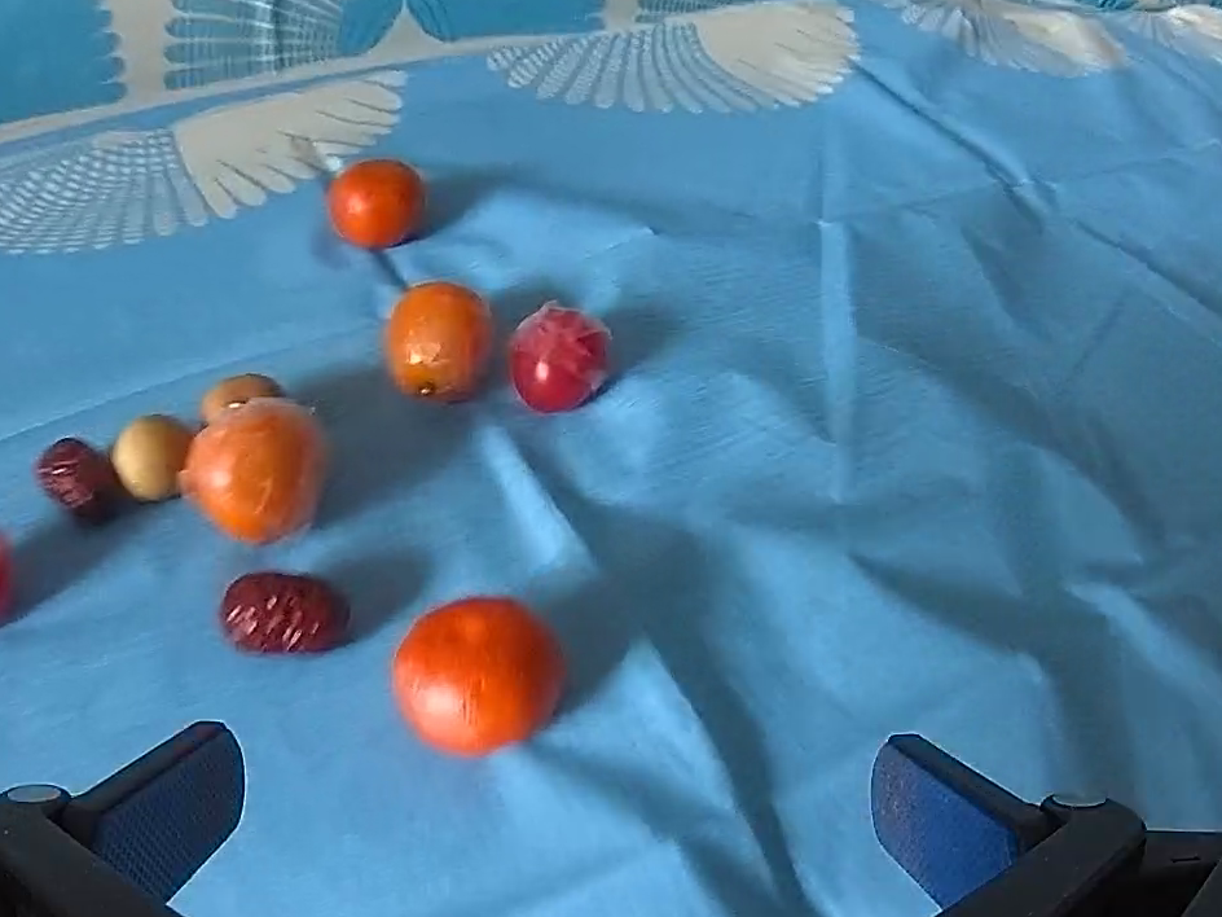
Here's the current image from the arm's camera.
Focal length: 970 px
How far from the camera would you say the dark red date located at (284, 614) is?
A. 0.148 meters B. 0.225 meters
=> B
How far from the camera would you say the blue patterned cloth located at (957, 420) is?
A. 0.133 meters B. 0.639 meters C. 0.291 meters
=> C
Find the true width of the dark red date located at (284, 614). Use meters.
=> 0.020 meters.
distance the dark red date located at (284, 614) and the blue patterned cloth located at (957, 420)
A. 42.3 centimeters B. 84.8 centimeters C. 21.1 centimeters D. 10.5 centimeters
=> C
